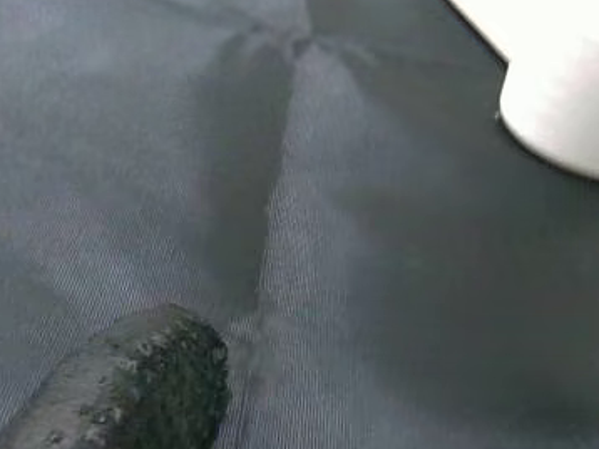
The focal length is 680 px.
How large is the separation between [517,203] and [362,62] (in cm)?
7.6

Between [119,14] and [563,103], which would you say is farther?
[119,14]

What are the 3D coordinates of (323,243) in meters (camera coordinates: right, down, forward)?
(0.005, 0.004, 0.146)

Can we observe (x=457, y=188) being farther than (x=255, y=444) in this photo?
Yes

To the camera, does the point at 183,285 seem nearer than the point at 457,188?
Yes

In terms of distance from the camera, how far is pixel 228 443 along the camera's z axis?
0.102 m

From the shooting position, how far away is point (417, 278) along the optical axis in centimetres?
14.0

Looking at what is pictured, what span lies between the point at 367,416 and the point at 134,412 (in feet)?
0.155

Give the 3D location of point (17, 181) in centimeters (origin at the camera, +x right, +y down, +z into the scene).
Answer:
(-5.9, -0.9, 15.0)

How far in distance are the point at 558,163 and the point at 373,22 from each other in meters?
0.093

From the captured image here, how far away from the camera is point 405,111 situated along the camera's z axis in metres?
0.198

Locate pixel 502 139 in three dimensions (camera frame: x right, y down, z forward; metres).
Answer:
(0.059, -0.025, 0.192)

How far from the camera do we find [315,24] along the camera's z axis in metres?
0.233

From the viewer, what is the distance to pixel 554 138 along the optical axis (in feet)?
0.577

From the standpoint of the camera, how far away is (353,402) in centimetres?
11.1

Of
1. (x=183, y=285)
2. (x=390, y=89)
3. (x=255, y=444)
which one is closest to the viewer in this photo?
(x=255, y=444)

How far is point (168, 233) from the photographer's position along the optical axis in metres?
0.145

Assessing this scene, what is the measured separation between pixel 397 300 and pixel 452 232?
0.029m

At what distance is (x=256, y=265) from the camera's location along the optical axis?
14.1 cm

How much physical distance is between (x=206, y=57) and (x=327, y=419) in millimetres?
130

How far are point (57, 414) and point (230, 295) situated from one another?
0.218 feet

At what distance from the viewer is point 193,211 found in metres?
0.151

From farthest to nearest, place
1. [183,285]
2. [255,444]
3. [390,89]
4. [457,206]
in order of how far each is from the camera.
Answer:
[390,89]
[457,206]
[183,285]
[255,444]
